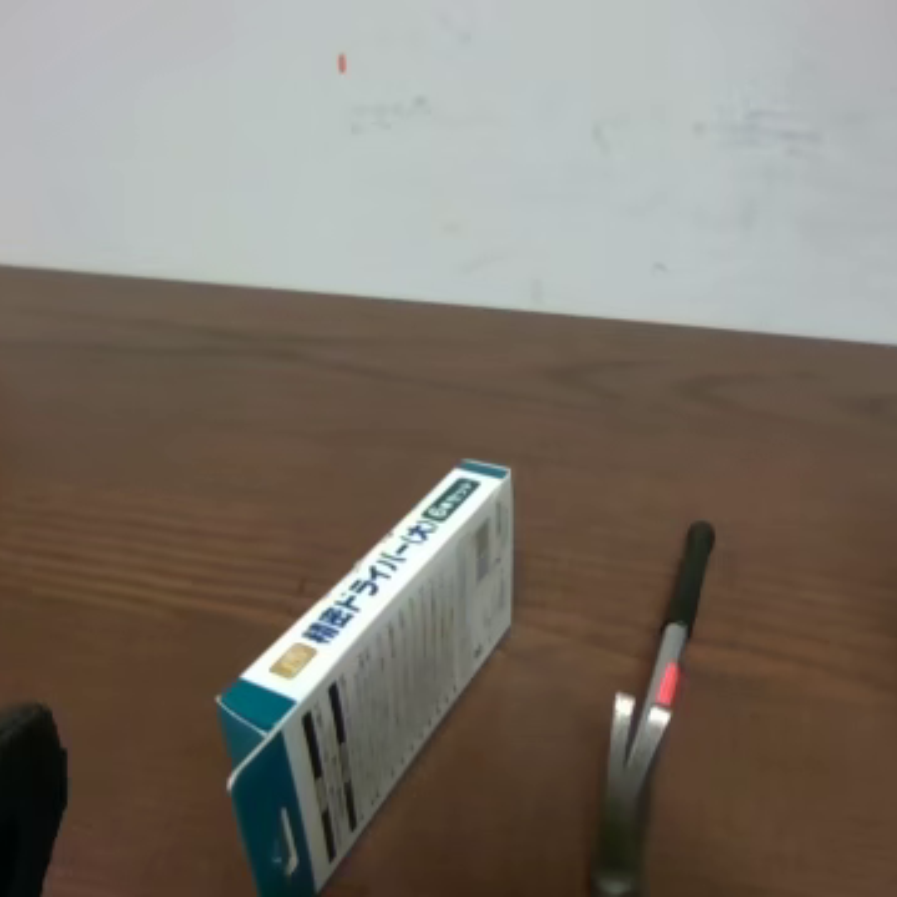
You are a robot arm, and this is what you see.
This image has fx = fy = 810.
Operator: What direction should the gripper shift laterally to get closer to the box located at <337, 706>?
Robot: left
Operator: Would the fingertips move past the box located at <337, 706> with the gripper advancing 4 cm? Answer yes or no.
Robot: no
